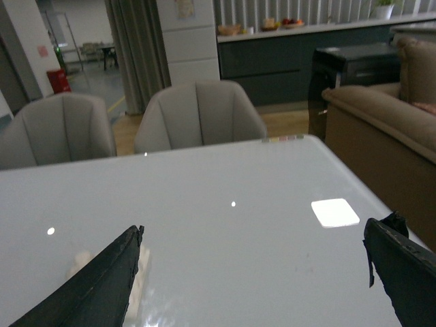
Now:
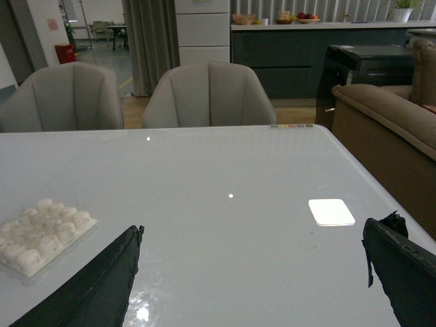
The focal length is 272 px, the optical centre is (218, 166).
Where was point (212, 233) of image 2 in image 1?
[207, 263]
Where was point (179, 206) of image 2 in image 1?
[174, 235]
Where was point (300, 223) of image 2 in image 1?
[295, 244]
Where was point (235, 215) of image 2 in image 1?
[229, 241]
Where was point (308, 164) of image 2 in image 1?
[301, 179]
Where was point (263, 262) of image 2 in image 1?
[259, 291]
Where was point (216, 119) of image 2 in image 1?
[208, 136]
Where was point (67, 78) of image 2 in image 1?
[57, 110]
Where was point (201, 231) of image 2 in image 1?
[196, 262]
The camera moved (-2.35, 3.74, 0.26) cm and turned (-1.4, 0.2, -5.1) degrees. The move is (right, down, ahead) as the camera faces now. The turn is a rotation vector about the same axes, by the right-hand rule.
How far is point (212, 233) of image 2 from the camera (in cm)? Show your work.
In image 1: (207, 263)
Lens distortion: small
Corrected for the turn = (207, 263) rotated by (1.4, -0.2, 5.1) degrees = (198, 254)
Parallax in y = 254 - 233 = 21 px
Pixels from centre = 254 - 166 = 88 px
Depth = (focal length * move down - pixels from centre * move ahead) / parallax = (272 * 3.74 - 88 * 0.26) / 21 = (1017.28 - 22.88) / 21 = 994.4 / 21 = 47.4 cm
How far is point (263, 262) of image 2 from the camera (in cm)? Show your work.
In image 1: (259, 291)
Lens distortion: small
Corrected for the turn = (259, 291) rotated by (1.4, -0.2, 5.1) degrees = (247, 286)
Parallax in y = 286 - 262 = 24 px
Pixels from centre = 286 - 166 = 120 px
Depth = (focal length * move down - pixels from centre * move ahead) / parallax = (272 * 3.74 - 120 * 0.26) / 24 = (1017.28 - 31.2) / 24 = 986.08 / 24 = 41.1 cm
